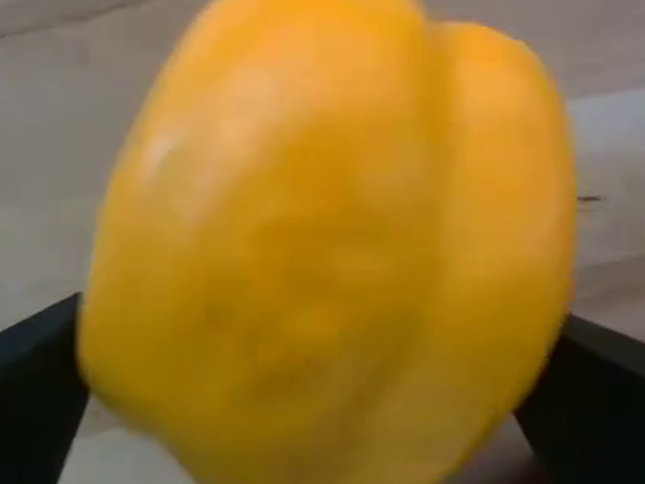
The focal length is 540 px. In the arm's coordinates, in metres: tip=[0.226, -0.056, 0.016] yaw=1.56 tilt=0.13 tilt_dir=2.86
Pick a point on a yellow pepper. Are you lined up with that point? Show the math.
Yellow pepper: at (330, 274)
Going straight down, the gripper lands at: (309, 323)
Offset right in the image ≈ -0.002 m
Offset up in the image ≈ 0.021 m
Image right, in the arm's axes = (cos(yaw), sin(yaw)) = (cos(1.56), sin(1.56)) = (0.011, 1.000)
Image up, in the arm's axes = (-sin(yaw), cos(yaw)) = (-1.000, 0.011)
Move = offset right · image right + offset up · image up = -0.002 · (0.011, 1.000) + 0.021 · (-1.000, 0.011) = (-0.021, -0.002) m
Goal = tip + move = (0.226, -0.056) + (-0.021, -0.002) = (0.205, -0.058) m
Length of the move = √((-0.021)² + (-0.002)²) = 0.021 m
Lined up (within 0.02 m)? 0.021 ≥ 0.02, so no
